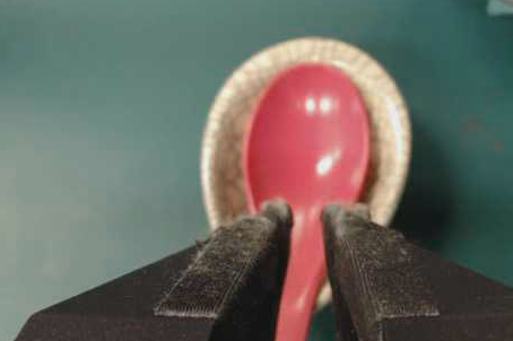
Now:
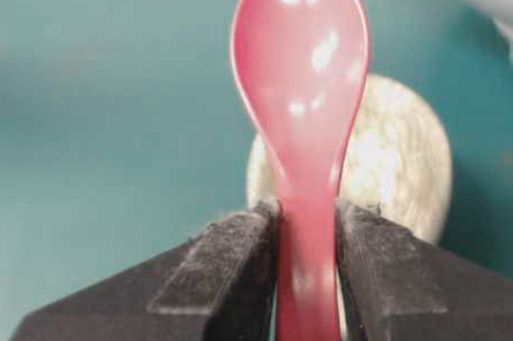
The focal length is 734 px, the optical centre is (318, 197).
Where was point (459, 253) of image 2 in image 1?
[413, 224]
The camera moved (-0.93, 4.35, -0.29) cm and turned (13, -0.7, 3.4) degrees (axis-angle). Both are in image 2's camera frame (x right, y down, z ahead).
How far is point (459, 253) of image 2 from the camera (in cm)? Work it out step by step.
In image 1: (413, 224)
Lens distortion: small
With the camera's turn undone = (413, 224) rotated by (-13, 0.7, -3.4) degrees = (432, 389)
Shift in y = 389 - 253 = 136 px
Pixels from centre = 389 - 197 = 192 px
Depth = (focal length * move down - pixels from centre * move ahead) / shift = (734 * 4.35 - 192 * (-0.29)) / 136 = (3192.9 - (-55.68)) / 136 = 3248.58 / 136 = 23.9 cm
